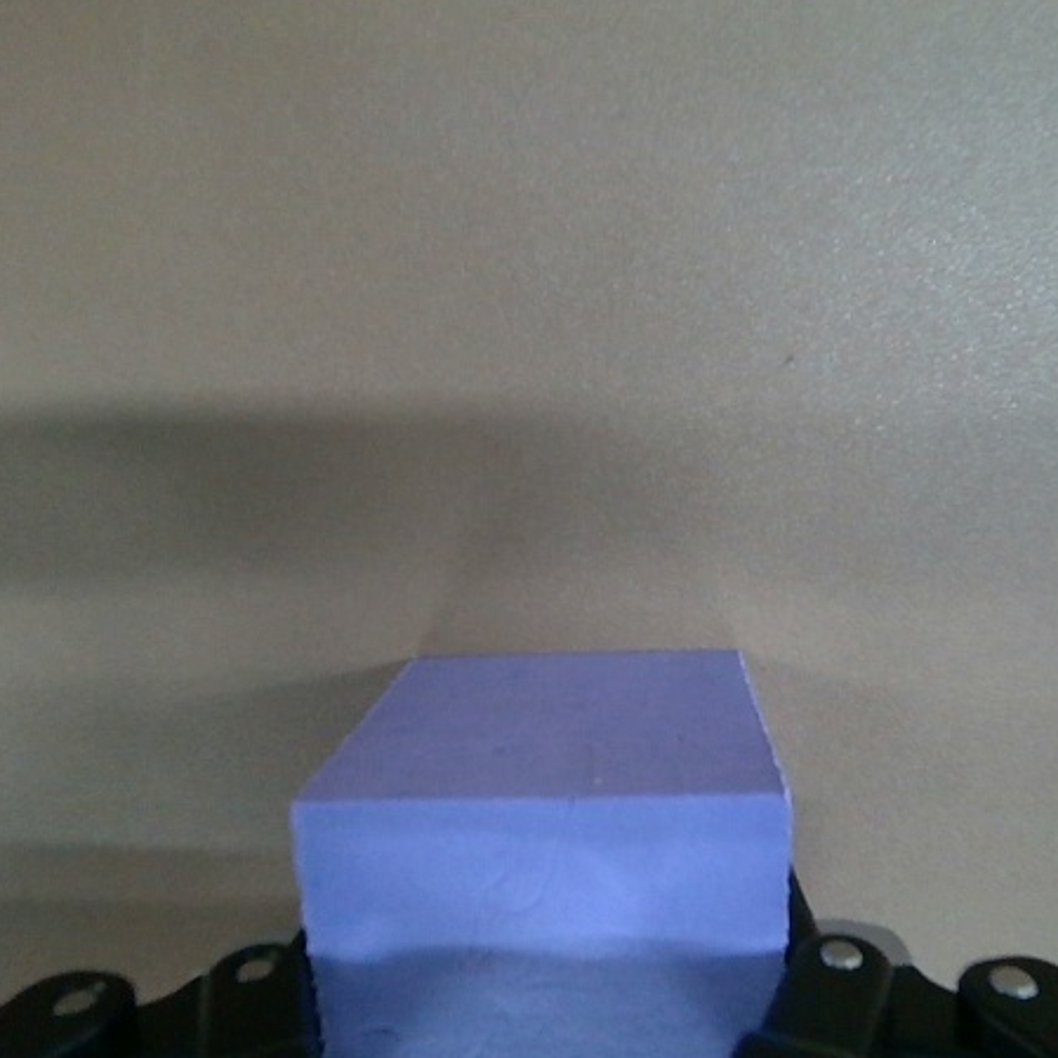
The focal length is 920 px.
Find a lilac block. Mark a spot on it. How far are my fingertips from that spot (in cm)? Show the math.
Where the fingertips would meet: at (572, 868), depth ~ 16.4 cm
Lilac block: at (545, 837), depth ~ 10.4 cm
Ahead = object depth - fingertip depth = 10.4 - 16.4 = -6.0 cm
Right of the fingertips ~ 0.1 cm
Down from the fingertips ~ -2.5 cm
Distance = sqrt(ahead**2 + right**2 + down**2) = sqrt((-6.0)**2 + 0.1**2 + (-2.5)**2) = 6.5 cm
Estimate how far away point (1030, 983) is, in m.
0.103
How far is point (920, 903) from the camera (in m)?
0.173
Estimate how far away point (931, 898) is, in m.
0.173
